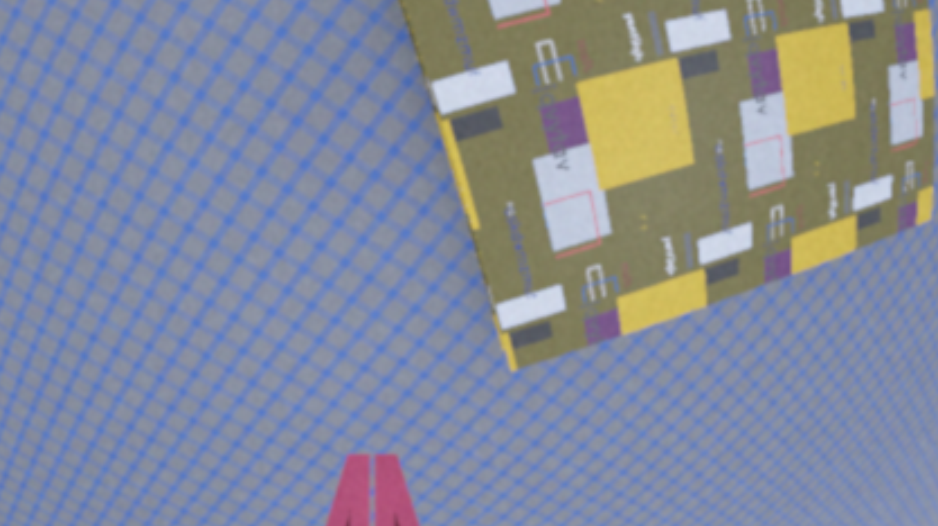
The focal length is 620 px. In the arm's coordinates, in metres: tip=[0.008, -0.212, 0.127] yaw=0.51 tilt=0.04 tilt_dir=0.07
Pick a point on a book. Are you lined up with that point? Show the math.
Book: pixel (675, 100)
Going straight down, the gripper lands at: (361, 247)
Offset right in the picture ≈ 0.098 m
Offset up in the picture ≈ 0.057 m
Picture right, in the arm's axes = (cos(yaw), sin(yaw)) = (cos(0.51), sin(0.51)) = (0.873, 0.488)
Picture up, in the arm's axes = (-sin(yaw), cos(yaw)) = (-0.488, 0.873)
Move = offset right × picture right + offset up × picture up = 0.098 × (0.873, 0.488) + 0.057 × (-0.488, 0.873) = (0.058, 0.098) m
Target = tip + move = (0.008, -0.212) + (0.058, 0.098) = (0.066, -0.114) m
Distance to move = √(0.058² + 0.098²) = 0.114 m
Lined up (within 0.02 m)? 0.114 ≥ 0.02, so no
